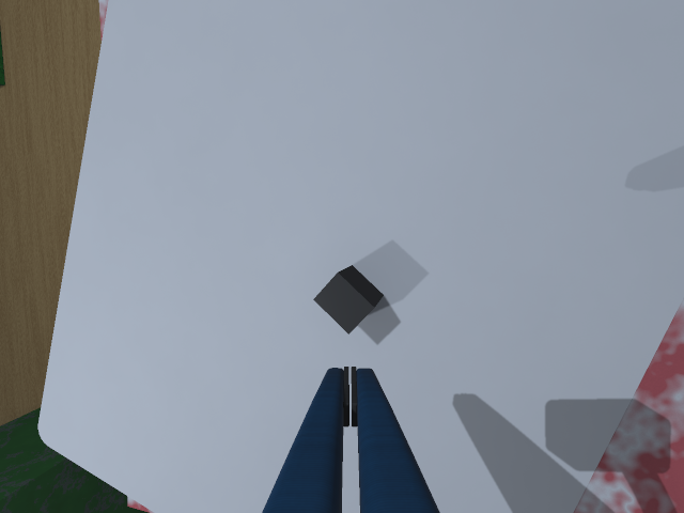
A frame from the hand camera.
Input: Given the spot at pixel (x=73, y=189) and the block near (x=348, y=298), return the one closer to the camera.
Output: Looks like the block near (x=348, y=298).
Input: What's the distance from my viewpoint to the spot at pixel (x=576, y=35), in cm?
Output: Close to 19.0 centimetres.
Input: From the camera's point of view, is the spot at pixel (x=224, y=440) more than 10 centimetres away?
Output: yes
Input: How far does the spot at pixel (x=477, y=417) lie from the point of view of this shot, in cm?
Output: Maybe 22.4 centimetres.
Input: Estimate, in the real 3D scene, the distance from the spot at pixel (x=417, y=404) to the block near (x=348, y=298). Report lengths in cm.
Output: Close to 9.5 centimetres.
